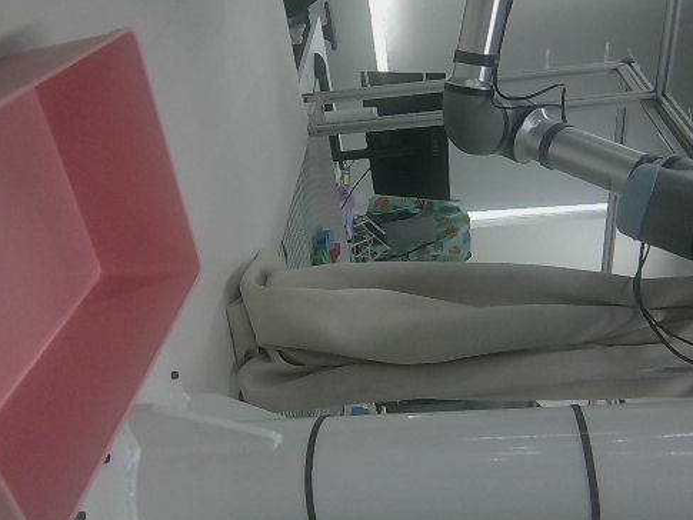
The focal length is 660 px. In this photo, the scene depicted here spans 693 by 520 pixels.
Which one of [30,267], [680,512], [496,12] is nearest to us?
[30,267]

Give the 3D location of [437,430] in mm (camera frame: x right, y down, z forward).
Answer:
(90, 167, 651)

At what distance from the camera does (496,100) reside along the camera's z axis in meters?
1.242

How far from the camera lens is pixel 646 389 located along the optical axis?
1.014 m

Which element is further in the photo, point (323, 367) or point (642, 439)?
point (323, 367)

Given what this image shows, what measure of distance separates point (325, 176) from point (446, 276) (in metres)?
1.008

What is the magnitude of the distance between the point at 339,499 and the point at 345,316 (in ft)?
1.268

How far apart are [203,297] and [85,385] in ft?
1.388

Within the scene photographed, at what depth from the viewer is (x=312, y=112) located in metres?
1.922

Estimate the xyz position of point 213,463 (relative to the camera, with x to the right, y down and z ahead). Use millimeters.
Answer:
(-132, 202, 665)

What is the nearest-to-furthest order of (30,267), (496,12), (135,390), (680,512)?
(135,390), (30,267), (680,512), (496,12)

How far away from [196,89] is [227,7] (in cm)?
26.9

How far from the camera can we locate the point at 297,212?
5.224 feet

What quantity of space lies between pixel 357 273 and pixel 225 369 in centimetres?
26.1

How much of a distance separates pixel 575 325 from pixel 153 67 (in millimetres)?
715

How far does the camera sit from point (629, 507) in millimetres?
595

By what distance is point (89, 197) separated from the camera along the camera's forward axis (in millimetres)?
617

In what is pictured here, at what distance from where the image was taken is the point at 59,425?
18.90 inches

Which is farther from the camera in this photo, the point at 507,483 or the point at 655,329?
the point at 655,329

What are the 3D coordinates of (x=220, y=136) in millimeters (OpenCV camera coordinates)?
(-202, -199, 1055)

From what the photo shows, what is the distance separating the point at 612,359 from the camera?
100.5 centimetres

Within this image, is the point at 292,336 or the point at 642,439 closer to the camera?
the point at 642,439

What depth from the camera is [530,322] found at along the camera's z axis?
1.013 metres
